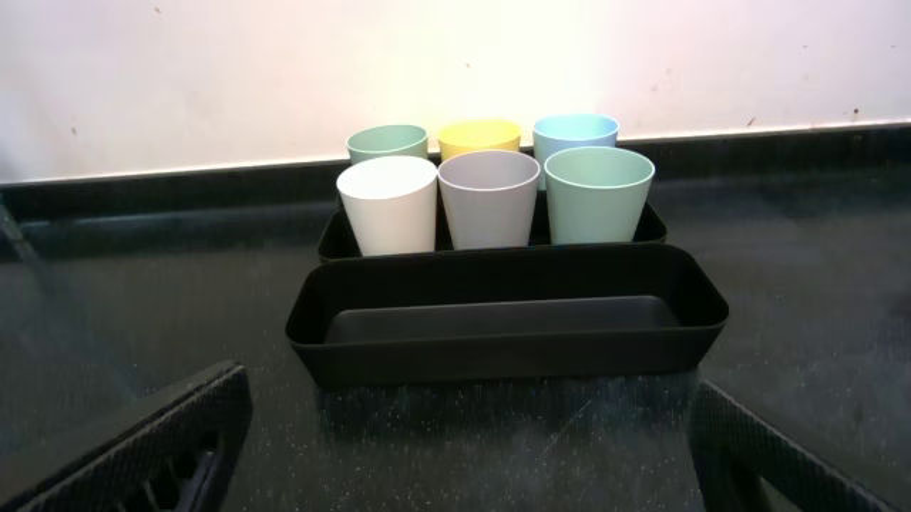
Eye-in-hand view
Should an alarm that triggers when the green cup at (584, 169) is right of the gripper in the camera view stay silent?

no

To separate the blue cup at (555, 137) from the gripper, is it good advice to move the blue cup at (555, 137) toward the camera image's right?

yes

Suppose the gripper grabbed at its current spot and missed the blue cup at (555, 137); from the camera's view, was the blue cup at (555, 137) to the left or right of the miss?

right

